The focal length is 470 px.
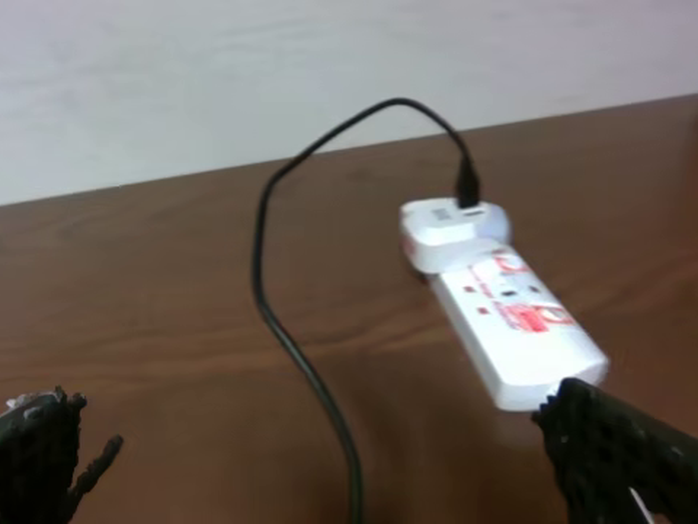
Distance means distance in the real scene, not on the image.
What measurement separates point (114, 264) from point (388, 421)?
309 millimetres

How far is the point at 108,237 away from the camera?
47.8 centimetres

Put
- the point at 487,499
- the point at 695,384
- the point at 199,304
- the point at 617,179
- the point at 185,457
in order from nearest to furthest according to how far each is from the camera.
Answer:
the point at 487,499, the point at 185,457, the point at 695,384, the point at 199,304, the point at 617,179

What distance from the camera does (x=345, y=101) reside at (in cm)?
57.6

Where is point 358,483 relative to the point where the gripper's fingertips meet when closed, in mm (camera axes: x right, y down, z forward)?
(14, 80, 150)

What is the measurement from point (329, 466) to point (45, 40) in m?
0.521

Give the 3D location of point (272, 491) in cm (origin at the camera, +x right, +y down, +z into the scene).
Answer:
(-4.0, 12.0, 24.5)

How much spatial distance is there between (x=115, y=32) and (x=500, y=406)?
1.696ft

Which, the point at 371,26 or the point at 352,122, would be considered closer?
the point at 371,26

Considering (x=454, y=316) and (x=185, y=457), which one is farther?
(x=454, y=316)

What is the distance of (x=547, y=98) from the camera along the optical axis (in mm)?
624

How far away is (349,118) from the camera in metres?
0.591

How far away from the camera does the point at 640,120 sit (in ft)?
1.974

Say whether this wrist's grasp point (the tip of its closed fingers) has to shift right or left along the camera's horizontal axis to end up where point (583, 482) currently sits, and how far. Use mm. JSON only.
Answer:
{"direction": "right", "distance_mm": 52}

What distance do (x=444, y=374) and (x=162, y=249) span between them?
29.7 cm

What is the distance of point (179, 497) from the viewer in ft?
0.799

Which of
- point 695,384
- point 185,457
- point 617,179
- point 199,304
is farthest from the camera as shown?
point 617,179

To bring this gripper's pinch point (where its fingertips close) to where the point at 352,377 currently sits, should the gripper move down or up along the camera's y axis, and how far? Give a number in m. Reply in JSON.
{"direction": "down", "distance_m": 0.039}

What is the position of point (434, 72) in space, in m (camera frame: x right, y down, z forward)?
(0.101, -0.228, 0.577)

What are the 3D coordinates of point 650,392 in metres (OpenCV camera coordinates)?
(0.169, 0.073, 0.282)

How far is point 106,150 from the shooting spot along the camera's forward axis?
554 millimetres

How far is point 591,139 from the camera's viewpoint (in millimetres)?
572

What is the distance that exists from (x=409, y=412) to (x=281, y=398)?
79 millimetres

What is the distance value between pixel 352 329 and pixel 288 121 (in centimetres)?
33.5

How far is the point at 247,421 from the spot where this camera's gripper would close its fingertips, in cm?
20.3

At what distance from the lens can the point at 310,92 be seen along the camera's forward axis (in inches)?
22.14

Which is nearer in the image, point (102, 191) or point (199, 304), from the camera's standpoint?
point (199, 304)
